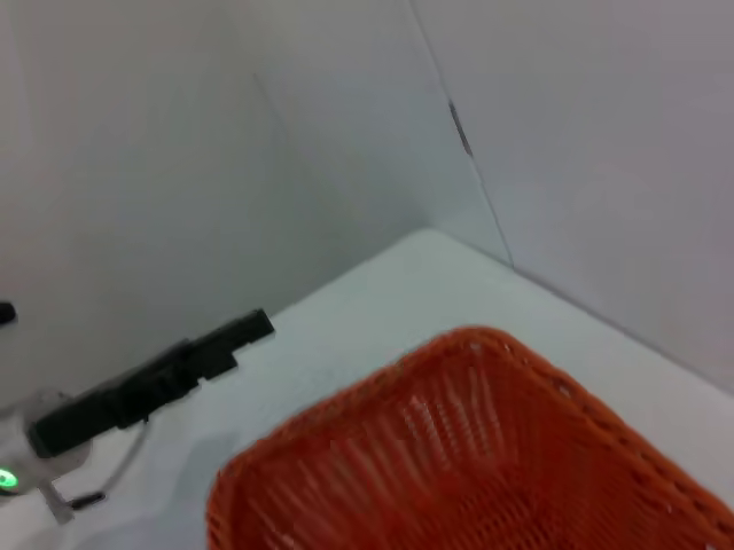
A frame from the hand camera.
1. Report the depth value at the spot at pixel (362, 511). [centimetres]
42.5 cm
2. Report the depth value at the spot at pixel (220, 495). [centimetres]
39.3 cm
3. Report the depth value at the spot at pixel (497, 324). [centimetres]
57.1 cm
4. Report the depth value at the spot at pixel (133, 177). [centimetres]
81.0 cm
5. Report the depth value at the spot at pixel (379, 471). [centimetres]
42.5 cm
